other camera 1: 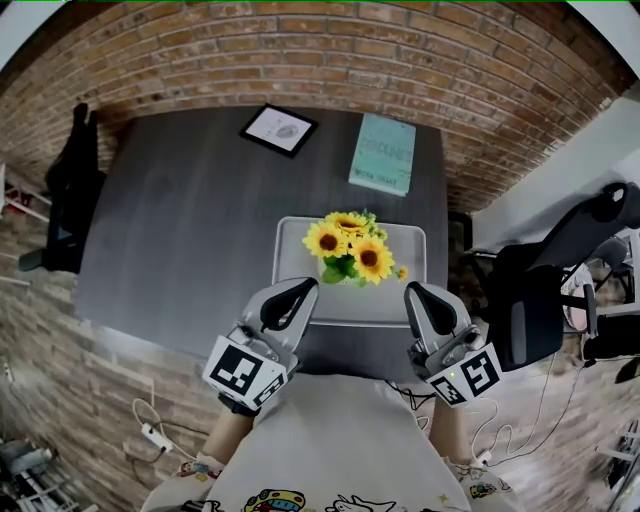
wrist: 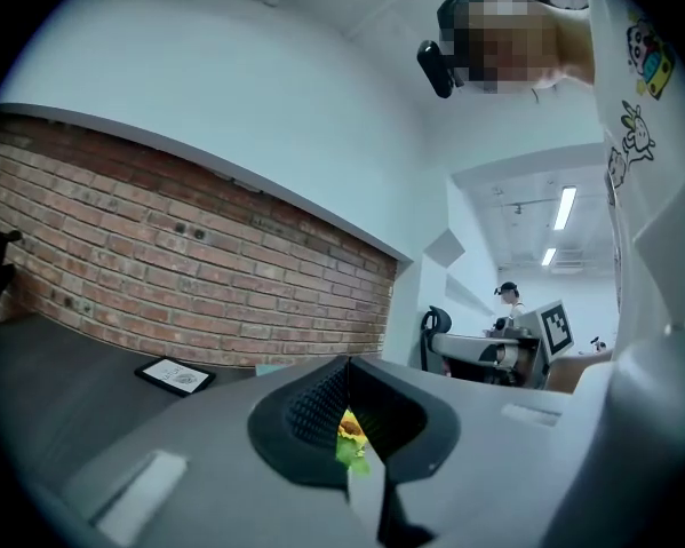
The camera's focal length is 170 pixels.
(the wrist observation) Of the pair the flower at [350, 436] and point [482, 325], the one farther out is point [482, 325].
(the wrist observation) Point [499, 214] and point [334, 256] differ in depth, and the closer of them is point [334, 256].
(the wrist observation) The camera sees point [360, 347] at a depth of 0.933 m.
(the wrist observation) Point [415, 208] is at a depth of 1.079 m.
